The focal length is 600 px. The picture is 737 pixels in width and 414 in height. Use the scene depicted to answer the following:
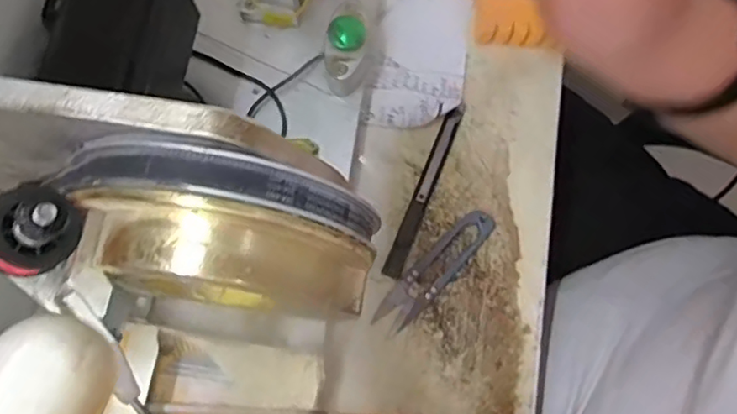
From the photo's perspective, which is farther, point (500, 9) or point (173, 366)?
point (500, 9)

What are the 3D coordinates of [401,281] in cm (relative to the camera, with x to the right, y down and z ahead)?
(2.1, 4.8, 38.2)

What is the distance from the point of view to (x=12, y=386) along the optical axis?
112mm

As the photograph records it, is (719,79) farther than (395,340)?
No

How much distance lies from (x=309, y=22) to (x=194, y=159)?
250 mm

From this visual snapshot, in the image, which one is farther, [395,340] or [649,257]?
[649,257]

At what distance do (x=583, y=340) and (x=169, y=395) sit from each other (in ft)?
0.871

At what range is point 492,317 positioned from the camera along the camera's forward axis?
1.239ft

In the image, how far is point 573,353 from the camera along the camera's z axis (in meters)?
0.403

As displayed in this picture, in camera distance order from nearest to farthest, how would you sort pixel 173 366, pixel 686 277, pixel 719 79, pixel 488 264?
1. pixel 719 79
2. pixel 173 366
3. pixel 488 264
4. pixel 686 277

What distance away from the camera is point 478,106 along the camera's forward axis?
0.418m

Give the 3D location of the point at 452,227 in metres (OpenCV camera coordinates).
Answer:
(0.055, 0.014, 0.393)

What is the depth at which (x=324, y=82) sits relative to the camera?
15.55 inches

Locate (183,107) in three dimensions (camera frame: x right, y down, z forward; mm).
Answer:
(-58, -31, 191)

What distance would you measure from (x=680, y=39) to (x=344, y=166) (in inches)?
7.96

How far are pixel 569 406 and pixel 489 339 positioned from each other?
68mm

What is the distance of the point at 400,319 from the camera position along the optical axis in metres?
0.375

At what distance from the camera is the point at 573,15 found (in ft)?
0.809

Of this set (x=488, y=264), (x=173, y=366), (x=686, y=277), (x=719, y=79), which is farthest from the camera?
(x=686, y=277)

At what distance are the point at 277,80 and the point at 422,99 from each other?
3.91 inches

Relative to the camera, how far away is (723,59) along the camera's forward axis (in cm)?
28.7

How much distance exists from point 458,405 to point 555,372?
0.263 ft

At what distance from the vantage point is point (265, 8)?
0.394 m
